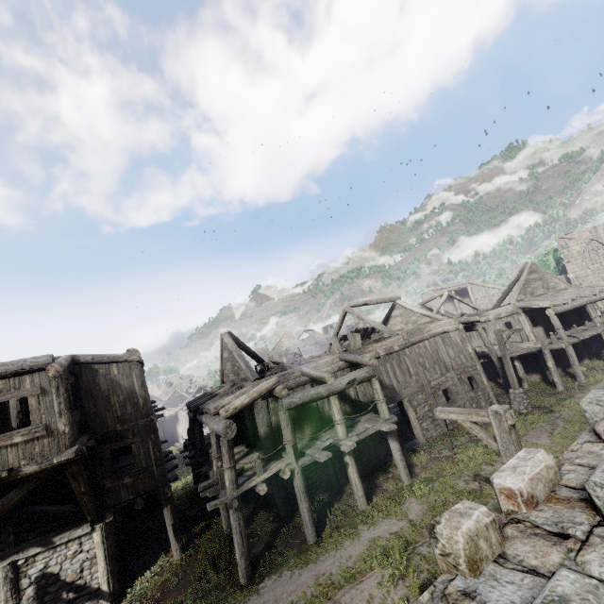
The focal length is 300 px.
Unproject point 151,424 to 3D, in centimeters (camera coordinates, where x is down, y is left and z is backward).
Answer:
(499, 614, -1232)

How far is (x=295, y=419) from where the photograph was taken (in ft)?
45.7

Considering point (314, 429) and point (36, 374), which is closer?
point (36, 374)

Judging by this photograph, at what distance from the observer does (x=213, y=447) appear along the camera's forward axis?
495 inches

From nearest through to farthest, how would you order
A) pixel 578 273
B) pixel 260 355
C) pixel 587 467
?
pixel 587 467 → pixel 578 273 → pixel 260 355

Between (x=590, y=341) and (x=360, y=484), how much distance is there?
25970mm

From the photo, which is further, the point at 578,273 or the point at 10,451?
the point at 578,273

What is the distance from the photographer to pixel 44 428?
29.7 feet

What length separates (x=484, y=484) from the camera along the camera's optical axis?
36.7ft

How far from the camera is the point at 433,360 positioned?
60.1 ft

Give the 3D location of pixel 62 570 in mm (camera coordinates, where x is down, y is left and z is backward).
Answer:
(8905, 7934, -10016)

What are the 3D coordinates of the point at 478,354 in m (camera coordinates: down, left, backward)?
(4.22, -14.19, -24.34)

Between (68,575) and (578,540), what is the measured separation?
48.0 ft

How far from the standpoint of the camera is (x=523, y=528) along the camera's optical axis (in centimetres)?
207

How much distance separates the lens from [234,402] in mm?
11242

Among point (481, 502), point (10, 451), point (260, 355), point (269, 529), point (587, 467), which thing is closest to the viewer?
point (587, 467)

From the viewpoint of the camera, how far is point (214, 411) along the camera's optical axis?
12930mm

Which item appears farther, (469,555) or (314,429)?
(314,429)

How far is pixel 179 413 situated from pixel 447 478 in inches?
1883

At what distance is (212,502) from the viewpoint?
996cm

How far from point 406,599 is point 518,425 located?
10.9 metres

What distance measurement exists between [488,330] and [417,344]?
11.6 metres

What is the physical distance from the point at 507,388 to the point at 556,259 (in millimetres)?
34377
